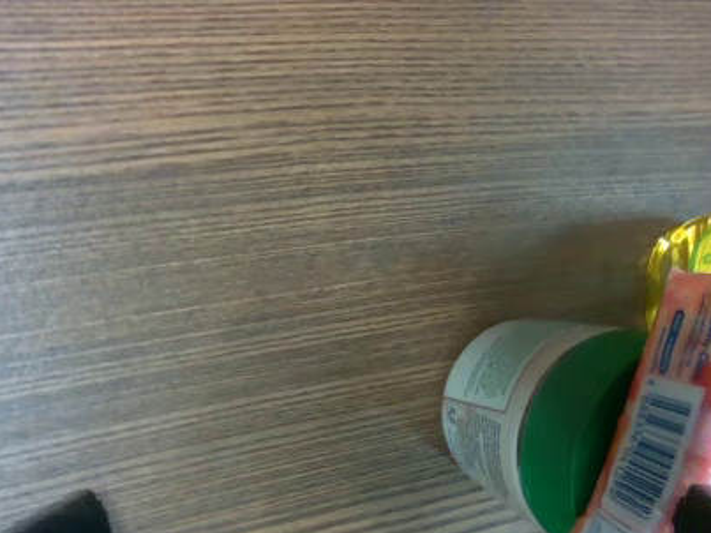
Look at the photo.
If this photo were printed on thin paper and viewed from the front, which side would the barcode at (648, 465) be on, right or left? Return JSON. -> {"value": "right"}
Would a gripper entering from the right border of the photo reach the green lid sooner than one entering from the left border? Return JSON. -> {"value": "yes"}
